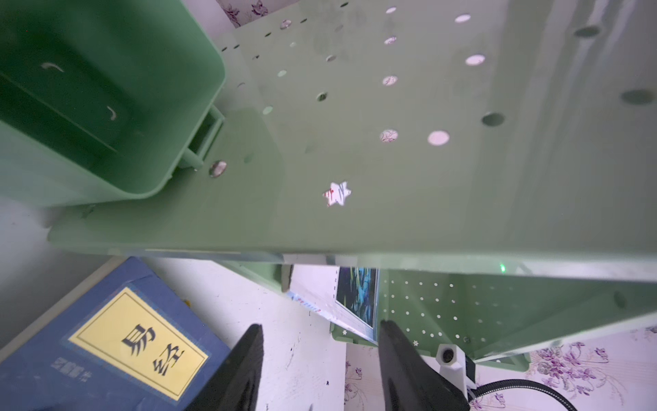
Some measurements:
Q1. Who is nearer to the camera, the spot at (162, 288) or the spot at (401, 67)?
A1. spot at (401, 67)

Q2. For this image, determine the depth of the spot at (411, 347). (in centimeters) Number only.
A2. 7.6

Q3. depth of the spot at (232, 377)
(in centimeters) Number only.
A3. 6.5

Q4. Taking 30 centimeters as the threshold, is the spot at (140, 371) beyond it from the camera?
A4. No

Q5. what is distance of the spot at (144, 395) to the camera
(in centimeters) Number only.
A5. 15.0

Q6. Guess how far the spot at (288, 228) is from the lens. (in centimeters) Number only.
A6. 7.5

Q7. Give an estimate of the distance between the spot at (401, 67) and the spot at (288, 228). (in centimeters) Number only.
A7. 7.7

